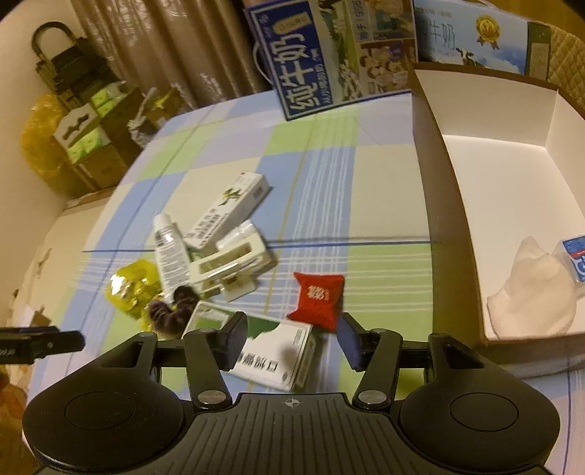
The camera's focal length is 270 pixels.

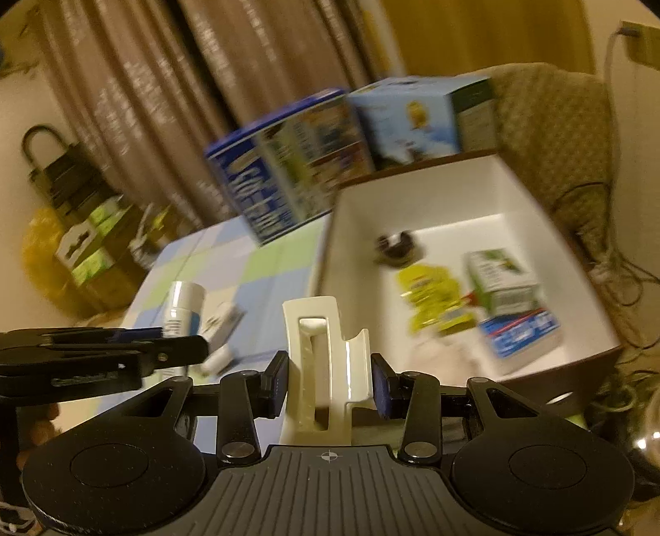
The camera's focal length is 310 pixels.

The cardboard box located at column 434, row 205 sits 45.7 cm from the camera.
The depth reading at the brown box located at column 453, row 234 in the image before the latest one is 14.7 cm.
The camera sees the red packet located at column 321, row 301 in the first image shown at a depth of 22.5 cm.
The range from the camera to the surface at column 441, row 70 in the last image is 53.7 cm.
